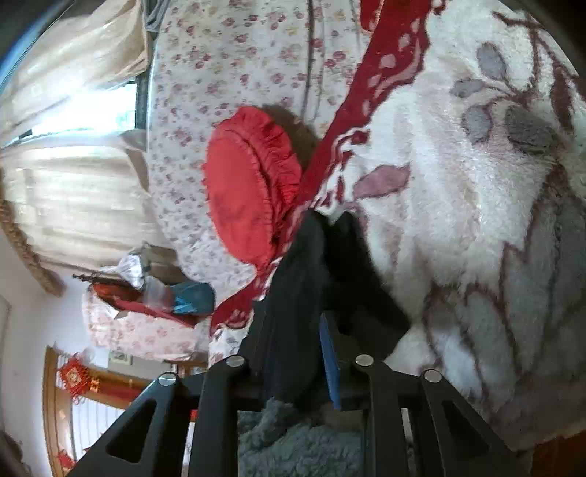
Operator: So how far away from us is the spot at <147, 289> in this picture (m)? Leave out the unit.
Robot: 1.061
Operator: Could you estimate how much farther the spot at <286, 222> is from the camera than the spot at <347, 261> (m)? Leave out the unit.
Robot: 0.241
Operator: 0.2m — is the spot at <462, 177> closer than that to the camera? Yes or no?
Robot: Yes.
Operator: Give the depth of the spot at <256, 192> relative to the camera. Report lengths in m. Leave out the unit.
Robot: 0.428
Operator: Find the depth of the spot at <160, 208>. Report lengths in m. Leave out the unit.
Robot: 0.795
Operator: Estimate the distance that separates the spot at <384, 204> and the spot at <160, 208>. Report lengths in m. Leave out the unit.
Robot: 0.912
